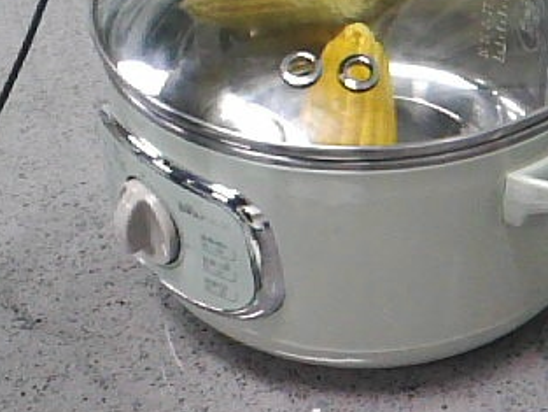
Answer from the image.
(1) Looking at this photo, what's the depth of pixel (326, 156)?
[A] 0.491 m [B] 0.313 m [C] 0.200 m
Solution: B
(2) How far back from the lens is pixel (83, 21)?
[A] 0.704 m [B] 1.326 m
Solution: A
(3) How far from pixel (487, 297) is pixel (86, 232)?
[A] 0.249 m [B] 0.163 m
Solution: A
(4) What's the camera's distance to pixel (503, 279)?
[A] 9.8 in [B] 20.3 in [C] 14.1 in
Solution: C
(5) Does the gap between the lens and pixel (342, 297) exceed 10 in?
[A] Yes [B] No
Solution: A
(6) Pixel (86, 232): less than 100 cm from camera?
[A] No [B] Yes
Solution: B
